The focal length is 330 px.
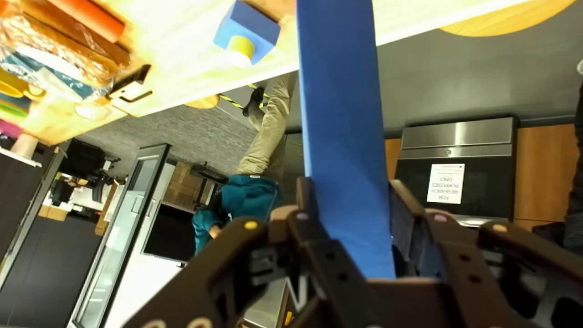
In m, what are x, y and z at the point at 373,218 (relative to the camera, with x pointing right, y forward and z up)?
(0.038, 0.158, -0.026)

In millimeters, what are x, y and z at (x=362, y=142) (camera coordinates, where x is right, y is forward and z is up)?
(34, 160, 10)

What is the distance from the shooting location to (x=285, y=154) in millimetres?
2874

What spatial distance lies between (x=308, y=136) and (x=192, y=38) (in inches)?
20.51

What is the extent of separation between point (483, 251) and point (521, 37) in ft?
5.599

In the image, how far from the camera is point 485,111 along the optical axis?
197.6 cm

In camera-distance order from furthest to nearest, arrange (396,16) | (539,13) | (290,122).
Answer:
(290,122)
(539,13)
(396,16)

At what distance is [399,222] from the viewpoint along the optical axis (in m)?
0.151

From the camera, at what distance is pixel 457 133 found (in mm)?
2073

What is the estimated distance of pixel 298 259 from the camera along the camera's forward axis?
0.108 meters

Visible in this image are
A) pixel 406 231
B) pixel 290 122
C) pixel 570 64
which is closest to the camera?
pixel 406 231

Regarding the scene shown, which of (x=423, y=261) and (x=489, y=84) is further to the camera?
(x=489, y=84)

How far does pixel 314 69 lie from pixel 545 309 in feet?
0.421

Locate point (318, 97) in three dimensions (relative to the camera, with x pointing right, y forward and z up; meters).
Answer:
(0.013, 0.163, 0.032)

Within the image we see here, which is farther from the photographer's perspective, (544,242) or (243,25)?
(243,25)

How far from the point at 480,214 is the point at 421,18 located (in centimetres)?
168.4

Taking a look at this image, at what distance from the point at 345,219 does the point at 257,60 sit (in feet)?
1.399

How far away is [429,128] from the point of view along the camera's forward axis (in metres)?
2.220

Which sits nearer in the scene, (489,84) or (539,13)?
(539,13)

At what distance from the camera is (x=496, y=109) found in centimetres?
193.3

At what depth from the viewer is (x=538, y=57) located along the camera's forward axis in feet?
4.963

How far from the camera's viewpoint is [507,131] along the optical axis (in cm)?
188.1
